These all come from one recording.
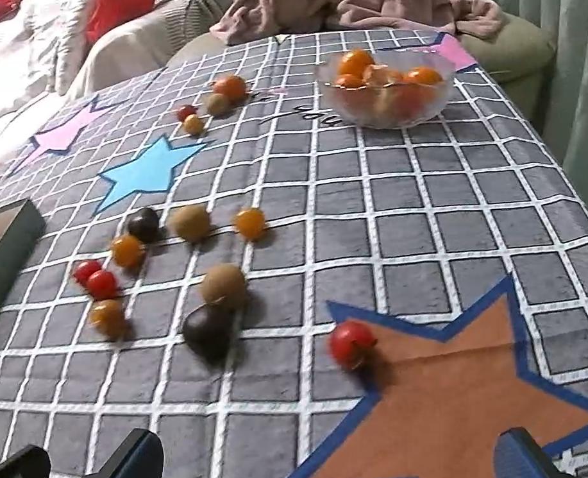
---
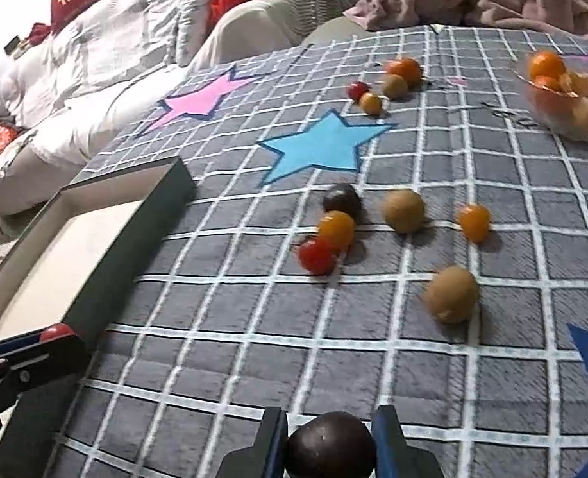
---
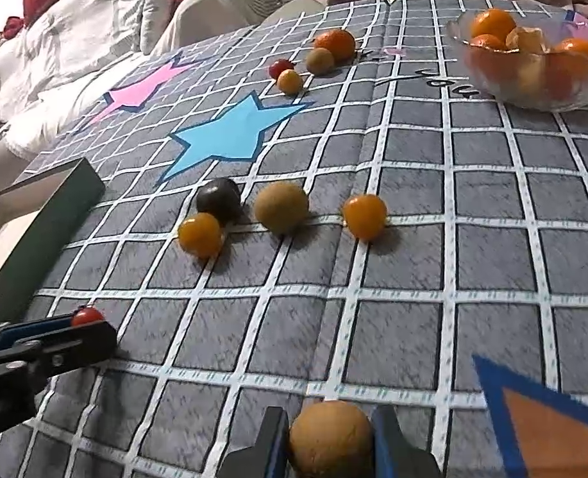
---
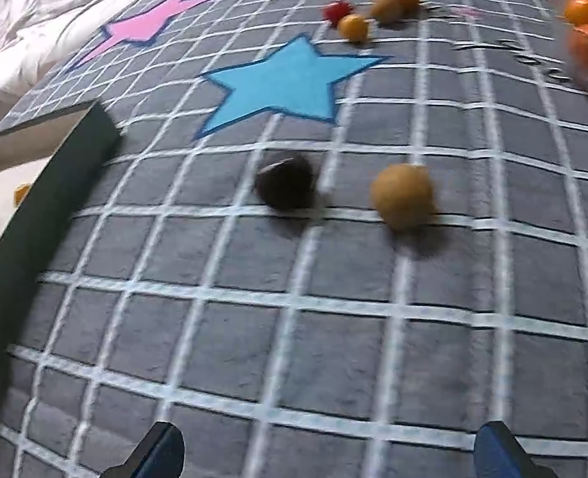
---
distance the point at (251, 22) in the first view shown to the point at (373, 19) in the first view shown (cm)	29.4
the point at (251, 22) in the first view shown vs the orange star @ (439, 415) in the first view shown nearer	orange star @ (439, 415) in the first view shown
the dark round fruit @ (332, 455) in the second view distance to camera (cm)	9.5
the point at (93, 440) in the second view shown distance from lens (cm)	18.9
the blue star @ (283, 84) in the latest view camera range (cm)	24.2
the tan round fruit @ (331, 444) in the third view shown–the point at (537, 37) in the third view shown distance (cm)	25.9
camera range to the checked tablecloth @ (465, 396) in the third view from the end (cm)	14.8
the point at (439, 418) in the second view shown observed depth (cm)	14.4
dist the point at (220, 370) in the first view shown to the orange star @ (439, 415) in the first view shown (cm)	11.0
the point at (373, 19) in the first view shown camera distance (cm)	83.7
